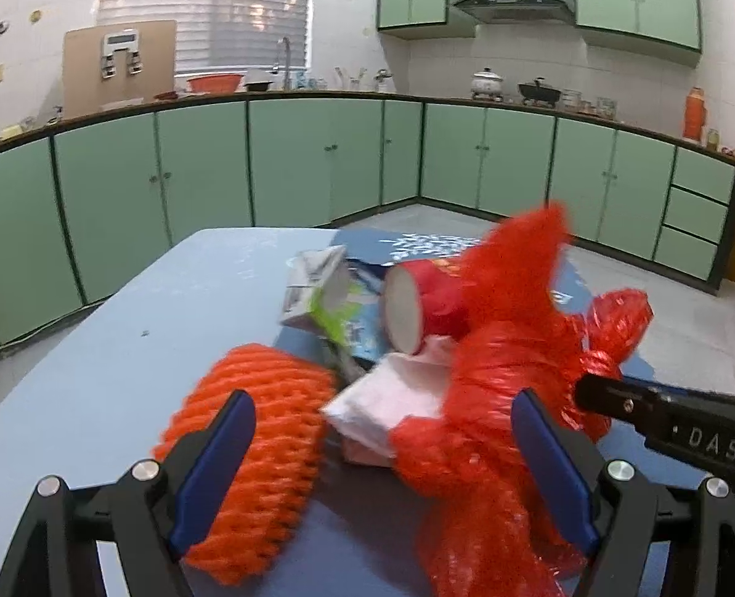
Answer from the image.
<question>Would you say the surface at x=130, y=486 is behind the bag at x=493, y=386, depth-wise, from the camera's view?</question>
<answer>No</answer>
<question>crushed carton visible?</question>
<answer>Yes</answer>
<question>Which is at a greater distance from the camera, the surface at x=443, y=172 or the blue table at x=92, y=361?</question>
<answer>The surface at x=443, y=172</answer>
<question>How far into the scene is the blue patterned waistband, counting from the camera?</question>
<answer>Blue patterned waistband not visible</answer>
<question>Relative to the camera, is the surface at x=109, y=437 nearer than the surface at x=586, y=231?</question>
<answer>Yes</answer>
